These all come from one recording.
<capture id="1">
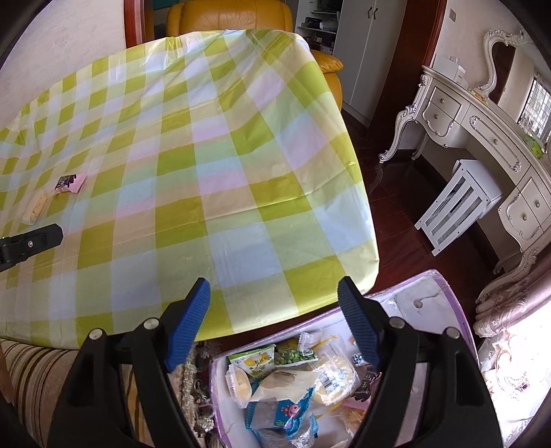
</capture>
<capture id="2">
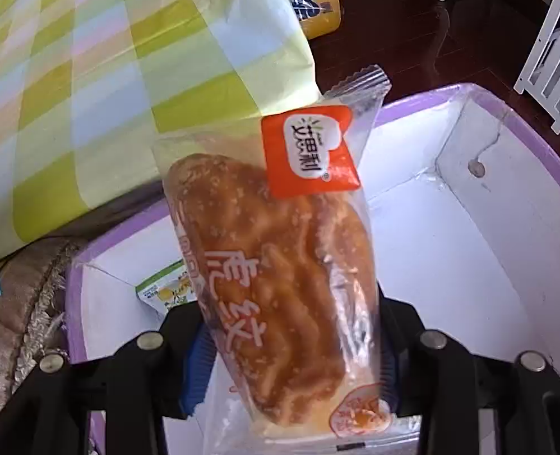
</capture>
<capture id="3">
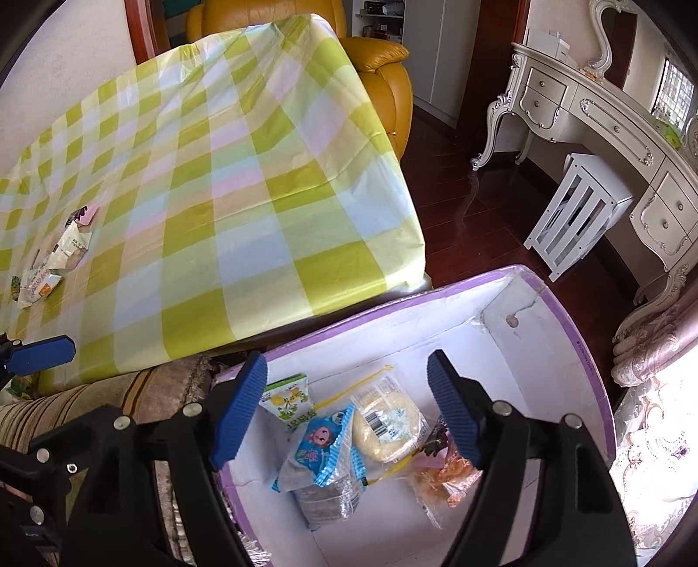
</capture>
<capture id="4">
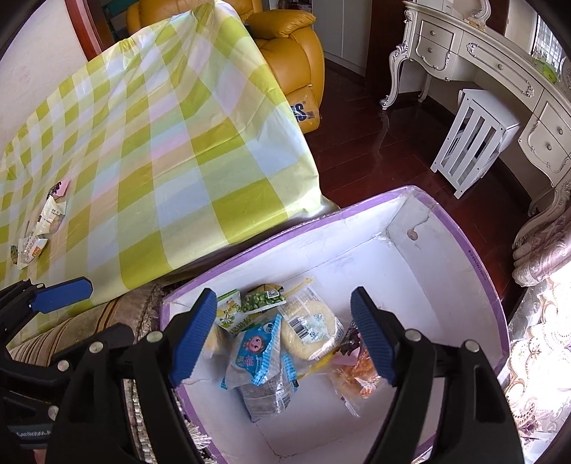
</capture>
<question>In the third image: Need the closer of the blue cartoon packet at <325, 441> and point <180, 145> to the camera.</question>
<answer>That would be the blue cartoon packet at <325, 441>.</answer>
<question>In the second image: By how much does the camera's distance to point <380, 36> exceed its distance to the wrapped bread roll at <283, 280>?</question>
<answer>Depth difference is 95.7 centimeters.</answer>
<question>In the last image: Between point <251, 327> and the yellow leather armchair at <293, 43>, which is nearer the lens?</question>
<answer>Point <251, 327> is closest.</answer>
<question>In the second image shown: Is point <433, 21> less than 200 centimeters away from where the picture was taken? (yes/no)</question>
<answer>Yes</answer>
